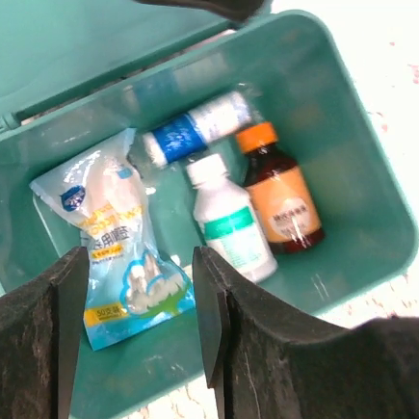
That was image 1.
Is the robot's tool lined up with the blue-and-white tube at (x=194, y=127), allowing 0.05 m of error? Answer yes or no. no
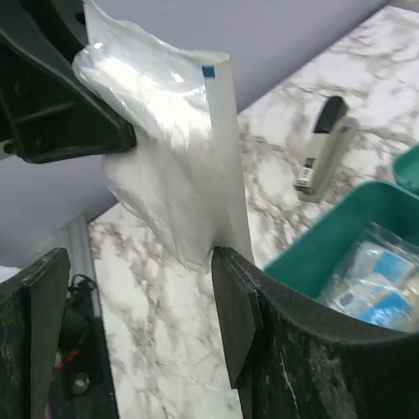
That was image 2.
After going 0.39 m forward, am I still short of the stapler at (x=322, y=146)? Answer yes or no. no
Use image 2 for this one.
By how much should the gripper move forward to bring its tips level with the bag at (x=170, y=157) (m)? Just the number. 0.016
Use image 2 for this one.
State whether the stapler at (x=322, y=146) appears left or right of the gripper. right
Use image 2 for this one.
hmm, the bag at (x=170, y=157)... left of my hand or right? right
